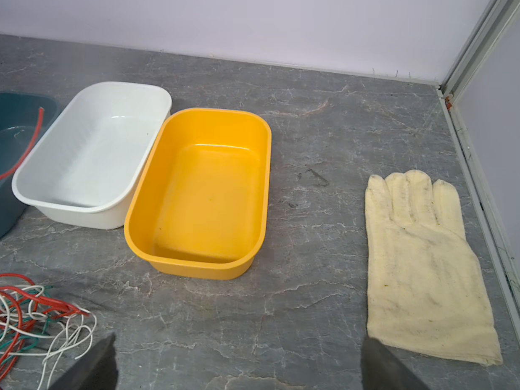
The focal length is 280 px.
The white tray at (x=77, y=174) stays put; if you carried the yellow bin at (x=195, y=225) there, would you move it right or left across the image?
left

What vertical direction in the picture is the cream glove at (x=428, y=298) from the yellow bin at (x=195, y=225), up or down?
down

To reach the cream glove at (x=428, y=298), does the yellow bin at (x=195, y=225) need to go left or right, judging by the image?
right

Does the cream glove at (x=428, y=298) come in narrower than 300 mm?
Yes

Considering only the image's vertical axis, to reach the cream glove at (x=428, y=298), which way does the white tray at (x=77, y=174) need to move?
down

